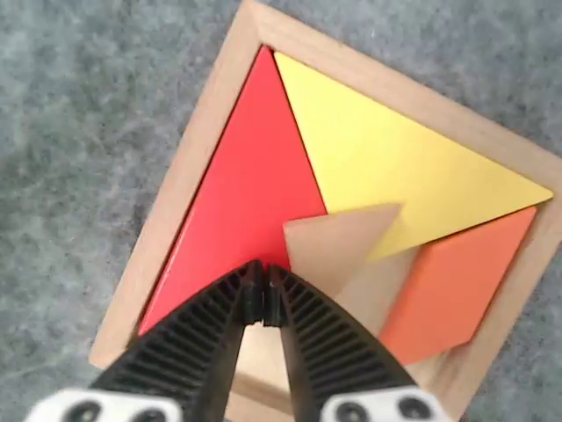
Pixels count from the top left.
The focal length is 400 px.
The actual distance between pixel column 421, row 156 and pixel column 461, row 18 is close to 45 millimeters.
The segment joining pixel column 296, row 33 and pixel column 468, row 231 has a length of 84 millimeters.
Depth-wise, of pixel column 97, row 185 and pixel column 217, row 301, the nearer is pixel column 217, row 301.
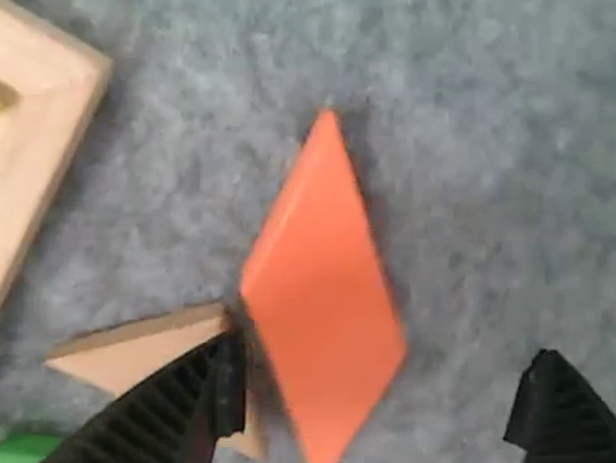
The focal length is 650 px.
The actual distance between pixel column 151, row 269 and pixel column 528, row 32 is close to 82 millimeters.
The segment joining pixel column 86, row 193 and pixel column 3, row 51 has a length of 28 millimeters.
